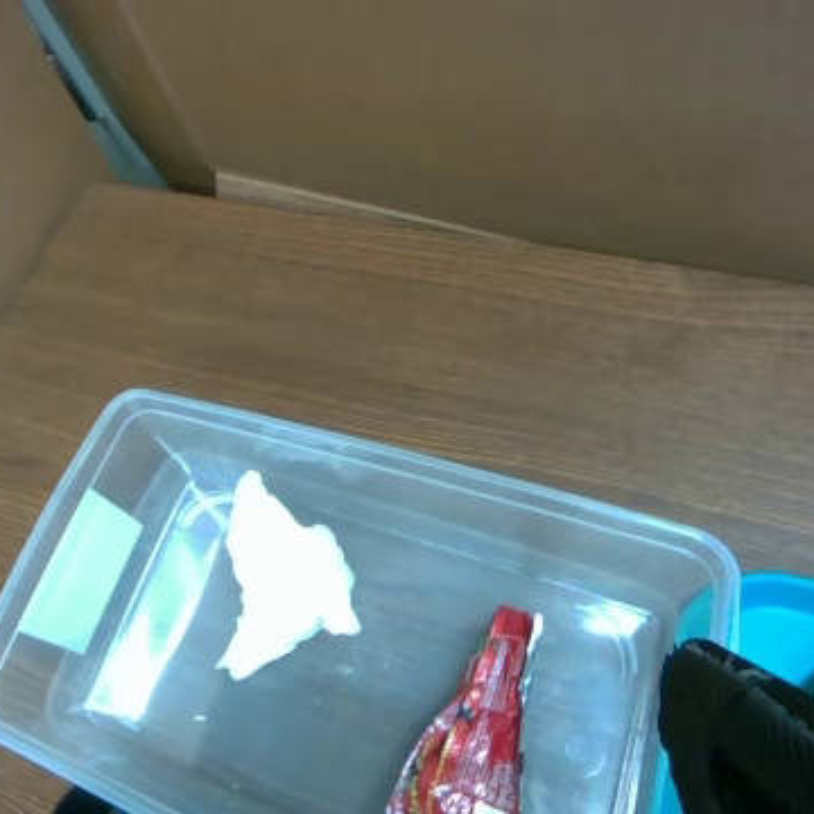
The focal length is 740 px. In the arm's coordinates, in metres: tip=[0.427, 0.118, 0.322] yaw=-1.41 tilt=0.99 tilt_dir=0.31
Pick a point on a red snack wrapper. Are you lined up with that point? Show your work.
Red snack wrapper: pixel (460, 778)
Spot straight below the gripper: (440, 783)
Error right in the image ≈ 0.009 m
Error up in the image ≈ 0.002 m
Image right, in the arm's axes = (cos(yaw), sin(yaw)) = (cos(-1.41), sin(-1.41)) = (0.160, -0.987)
Image up, in the arm's axes = (-sin(yaw), cos(yaw)) = (0.987, 0.160)
Move = error right × image right + error up × image up = 0.009 × (0.160, -0.987) + 0.002 × (0.987, 0.160) = (0.003, -0.009) m
Goal = tip + move = (0.427, 0.118) + (0.003, -0.009) = (0.430, 0.109) m
Length of the move = √(0.003² + (-0.009)²) = 0.009 m
Lined up (within 0.02 m)? 0.009 < 0.02, so yes
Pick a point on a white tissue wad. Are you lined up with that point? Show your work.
White tissue wad: pixel (290, 566)
Spot straight below the gripper: (440, 783)
Error right in the image ≈ -0.071 m
Error up in the image ≈ 0.104 m
Image right, in the arm's axes = (cos(yaw), sin(yaw)) = (cos(-1.41), sin(-1.41)) = (0.160, -0.987)
Image up, in the arm's axes = (-sin(yaw), cos(yaw)) = (0.987, 0.160)
Move = error right × image right + error up × image up = -0.071 × (0.160, -0.987) + 0.104 × (0.987, 0.160) = (0.091, 0.087) m
Goal = tip + move = (0.427, 0.118) + (0.091, 0.087) = (0.518, 0.205) m
Length of the move = √(0.091² + 0.087²) = 0.126 m
Lined up (within 0.02 m)? 0.126 ≥ 0.02, so no
